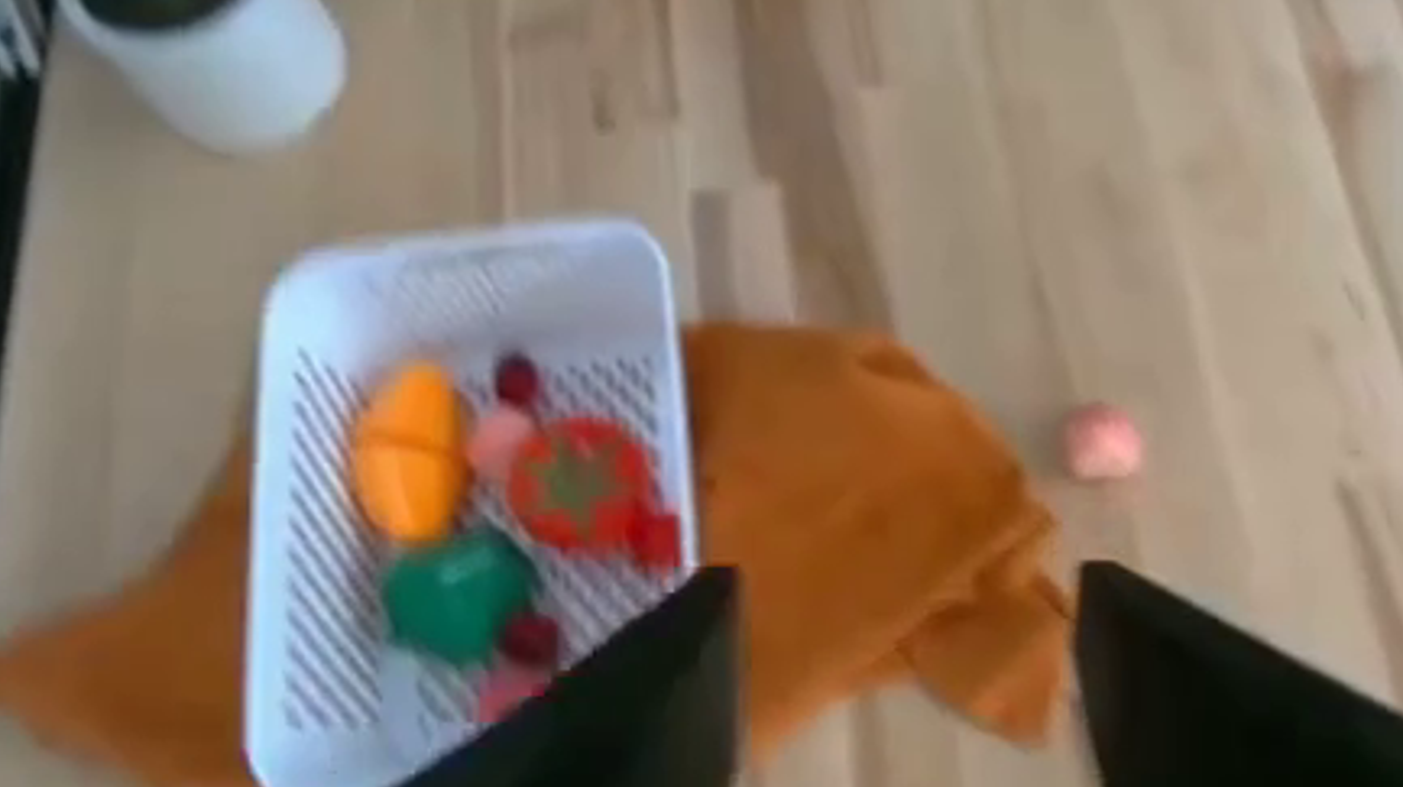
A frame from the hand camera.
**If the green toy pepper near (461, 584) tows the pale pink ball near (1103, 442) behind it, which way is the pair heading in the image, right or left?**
left

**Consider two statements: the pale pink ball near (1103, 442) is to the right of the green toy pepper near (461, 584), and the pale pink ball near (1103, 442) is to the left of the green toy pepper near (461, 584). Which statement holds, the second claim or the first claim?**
the first claim

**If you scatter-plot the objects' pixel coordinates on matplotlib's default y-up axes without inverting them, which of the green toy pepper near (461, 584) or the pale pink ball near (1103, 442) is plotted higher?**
the green toy pepper

